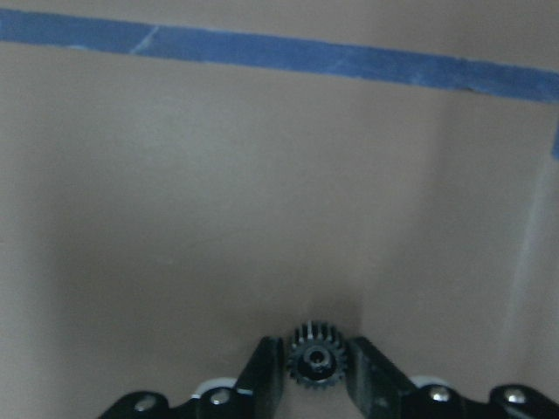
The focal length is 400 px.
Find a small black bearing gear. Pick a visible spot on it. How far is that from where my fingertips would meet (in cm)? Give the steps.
Where the fingertips would meet: pixel (313, 356), depth: about 16.0 cm
Small black bearing gear: pixel (317, 361), depth: about 14.6 cm
Forward = object depth - fingertip depth = 14.6 - 16.0 = -1.4 cm
Right of the fingertips: about 0.0 cm
Down from the fingertips: about -0.3 cm
Distance = sqrt(forward^2 + right^2 + down^2) = sqrt((-1.4)^2 + 0.0^2 + (-0.3)^2) = 1.4 cm
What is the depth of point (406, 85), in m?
0.131
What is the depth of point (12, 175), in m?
0.140
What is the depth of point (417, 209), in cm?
13.9
